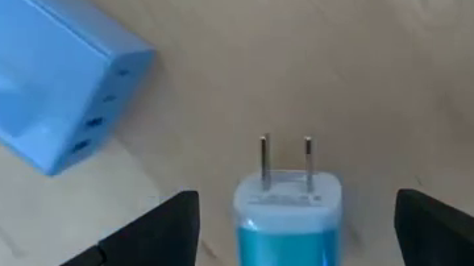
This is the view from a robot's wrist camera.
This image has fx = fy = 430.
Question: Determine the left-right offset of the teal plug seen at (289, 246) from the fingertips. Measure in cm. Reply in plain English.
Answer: Roughly 0.4 cm to the left for the teal plug seen at (289, 246).

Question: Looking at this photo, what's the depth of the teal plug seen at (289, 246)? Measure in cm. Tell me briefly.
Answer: Maybe 11.2 cm.

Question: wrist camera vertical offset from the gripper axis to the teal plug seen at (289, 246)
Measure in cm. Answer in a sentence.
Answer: Jog 1.1 cm down.

